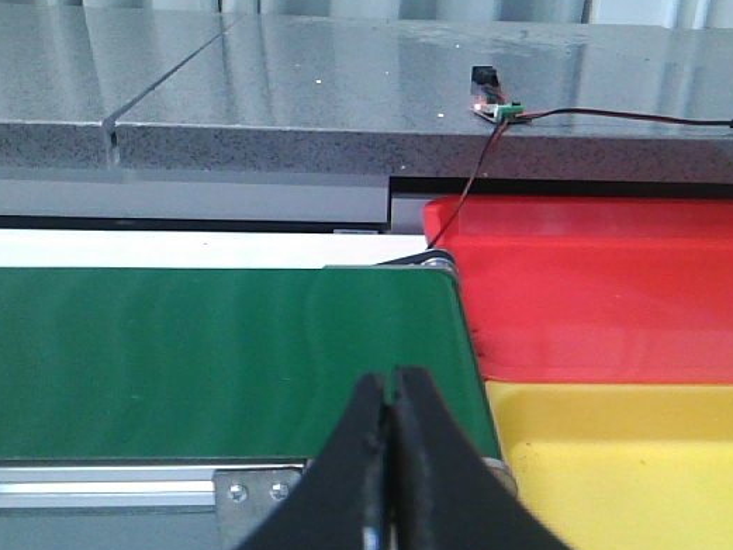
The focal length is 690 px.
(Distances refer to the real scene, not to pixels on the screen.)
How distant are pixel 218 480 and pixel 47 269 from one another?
0.189 m

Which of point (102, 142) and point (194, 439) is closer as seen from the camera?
point (194, 439)

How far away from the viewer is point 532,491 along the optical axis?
1.135 feet

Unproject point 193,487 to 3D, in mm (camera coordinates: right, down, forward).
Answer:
(-65, 80, 272)

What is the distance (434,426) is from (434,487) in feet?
0.047

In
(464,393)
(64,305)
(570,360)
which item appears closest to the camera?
(464,393)

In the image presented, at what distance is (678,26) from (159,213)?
3.079 ft

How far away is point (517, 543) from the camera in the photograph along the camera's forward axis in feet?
0.223

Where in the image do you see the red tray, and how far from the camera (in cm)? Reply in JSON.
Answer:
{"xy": [645, 286], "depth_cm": 52.9}

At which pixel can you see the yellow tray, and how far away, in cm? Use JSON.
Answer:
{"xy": [673, 478], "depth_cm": 35.1}

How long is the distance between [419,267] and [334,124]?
21.3cm

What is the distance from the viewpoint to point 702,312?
1.623ft

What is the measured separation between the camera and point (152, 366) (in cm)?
31.7

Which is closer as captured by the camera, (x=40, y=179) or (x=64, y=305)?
(x=64, y=305)

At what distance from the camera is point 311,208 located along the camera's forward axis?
0.599m

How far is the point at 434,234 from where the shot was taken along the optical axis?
0.538 metres

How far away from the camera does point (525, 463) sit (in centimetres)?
36.2

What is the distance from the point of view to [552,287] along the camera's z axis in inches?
20.62

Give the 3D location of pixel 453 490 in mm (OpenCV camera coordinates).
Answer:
(10, 24, 78)
